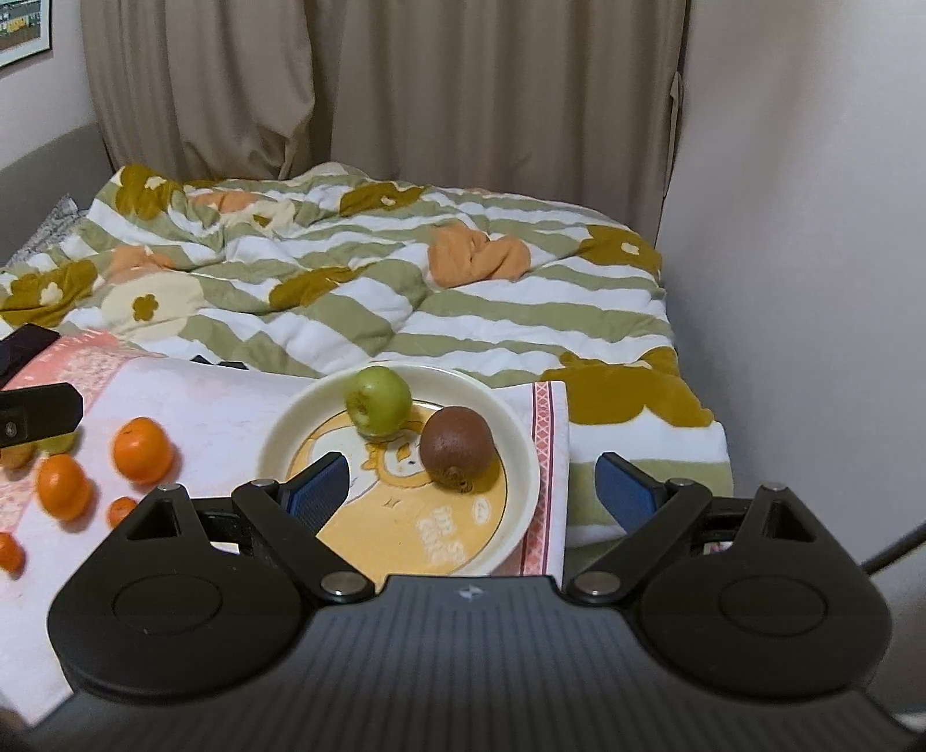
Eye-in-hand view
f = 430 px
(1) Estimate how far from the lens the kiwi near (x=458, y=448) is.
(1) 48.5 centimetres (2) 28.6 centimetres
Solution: (2) 28.6 centimetres
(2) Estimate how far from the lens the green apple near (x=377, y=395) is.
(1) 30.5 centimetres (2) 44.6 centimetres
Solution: (1) 30.5 centimetres
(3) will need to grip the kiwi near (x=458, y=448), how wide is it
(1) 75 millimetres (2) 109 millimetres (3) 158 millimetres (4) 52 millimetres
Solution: (4) 52 millimetres
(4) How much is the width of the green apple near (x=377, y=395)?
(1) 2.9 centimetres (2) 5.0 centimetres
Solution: (2) 5.0 centimetres
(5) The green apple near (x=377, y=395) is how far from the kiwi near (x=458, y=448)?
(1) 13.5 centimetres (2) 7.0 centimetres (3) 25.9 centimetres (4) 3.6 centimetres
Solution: (2) 7.0 centimetres
